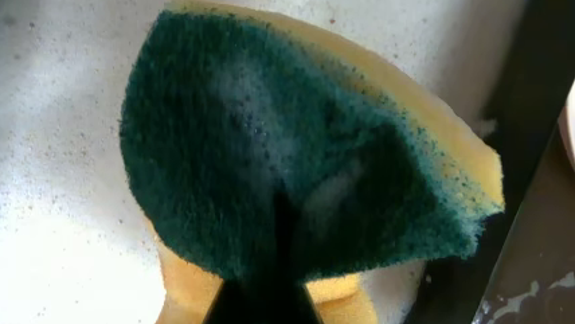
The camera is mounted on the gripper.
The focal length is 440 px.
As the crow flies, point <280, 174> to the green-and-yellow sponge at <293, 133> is 0.8 centimetres.
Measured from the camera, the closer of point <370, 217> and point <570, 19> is point <370, 217>.
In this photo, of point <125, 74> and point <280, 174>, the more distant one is point <125, 74>.
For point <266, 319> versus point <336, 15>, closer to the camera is point <266, 319>.
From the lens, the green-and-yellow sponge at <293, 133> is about 8.3 centimetres away.
